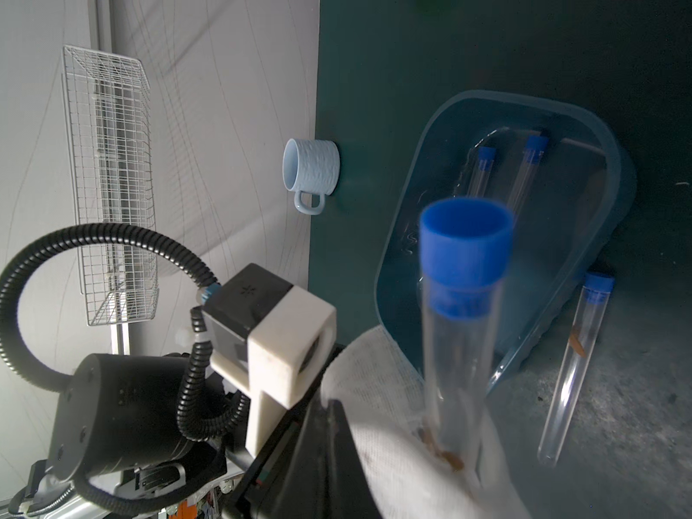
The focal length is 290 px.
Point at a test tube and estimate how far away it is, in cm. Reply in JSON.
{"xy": [599, 283], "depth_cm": 20.8}
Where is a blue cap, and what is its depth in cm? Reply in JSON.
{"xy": [486, 154], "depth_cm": 28.4}
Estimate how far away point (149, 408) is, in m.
0.158
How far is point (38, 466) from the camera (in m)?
0.284
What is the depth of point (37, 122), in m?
0.483
